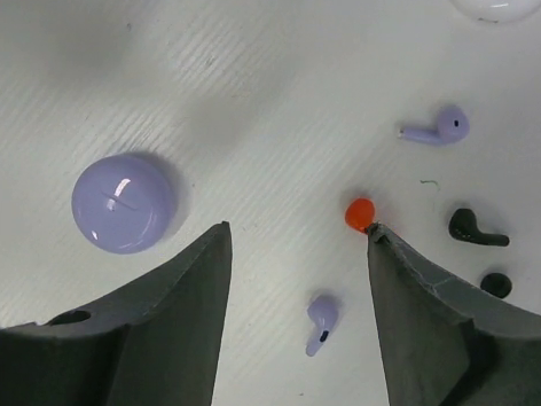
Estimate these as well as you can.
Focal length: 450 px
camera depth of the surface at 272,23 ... 21 cm
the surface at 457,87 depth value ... 21 cm
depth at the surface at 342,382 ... 25 cm
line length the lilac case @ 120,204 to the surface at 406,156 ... 14 cm
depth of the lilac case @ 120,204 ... 22 cm
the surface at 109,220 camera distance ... 22 cm
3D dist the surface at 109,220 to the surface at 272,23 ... 12 cm
